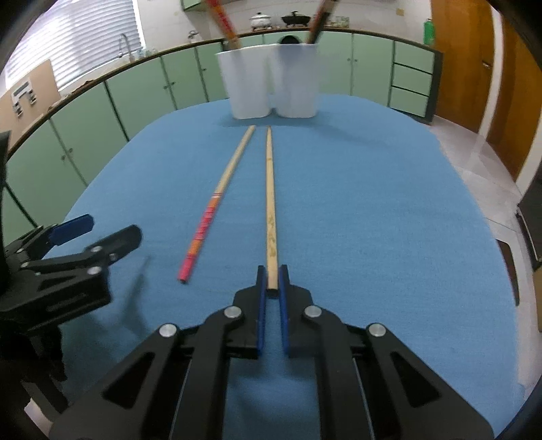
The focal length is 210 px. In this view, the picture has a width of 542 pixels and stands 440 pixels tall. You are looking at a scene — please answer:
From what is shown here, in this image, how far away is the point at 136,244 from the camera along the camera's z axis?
13.6 centimetres

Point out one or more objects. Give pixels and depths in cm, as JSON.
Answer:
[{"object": "blue-covered counter", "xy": [390, 220], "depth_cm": 15.6}, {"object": "plain wooden chopstick", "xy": [270, 203], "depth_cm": 17.2}, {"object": "red-patterned chopstick", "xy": [212, 205], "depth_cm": 18.3}, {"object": "white holder", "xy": [248, 84], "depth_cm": 26.4}, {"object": "blue cloth", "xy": [373, 210], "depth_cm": 16.5}]

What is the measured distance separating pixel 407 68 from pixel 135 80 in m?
2.133

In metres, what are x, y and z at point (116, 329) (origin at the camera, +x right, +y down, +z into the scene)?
(-0.123, 0.085, 0.113)

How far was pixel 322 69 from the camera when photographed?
1486mm

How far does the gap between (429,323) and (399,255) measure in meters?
0.058

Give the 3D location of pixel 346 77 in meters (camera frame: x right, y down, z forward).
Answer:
(0.676, -1.305, 1.461)

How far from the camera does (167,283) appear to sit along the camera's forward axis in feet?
0.458

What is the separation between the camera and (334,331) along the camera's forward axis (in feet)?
0.215

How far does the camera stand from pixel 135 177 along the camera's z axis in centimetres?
24.6

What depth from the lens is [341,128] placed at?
26.7cm

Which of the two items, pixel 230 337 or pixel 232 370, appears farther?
pixel 232 370

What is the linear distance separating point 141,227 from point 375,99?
6.724 ft

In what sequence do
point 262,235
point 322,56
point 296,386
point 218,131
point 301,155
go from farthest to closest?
point 322,56 > point 218,131 > point 301,155 > point 262,235 > point 296,386

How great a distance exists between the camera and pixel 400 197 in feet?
0.563

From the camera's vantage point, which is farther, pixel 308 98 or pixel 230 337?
pixel 308 98

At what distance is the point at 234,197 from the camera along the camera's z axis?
191 mm

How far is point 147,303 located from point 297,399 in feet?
0.405
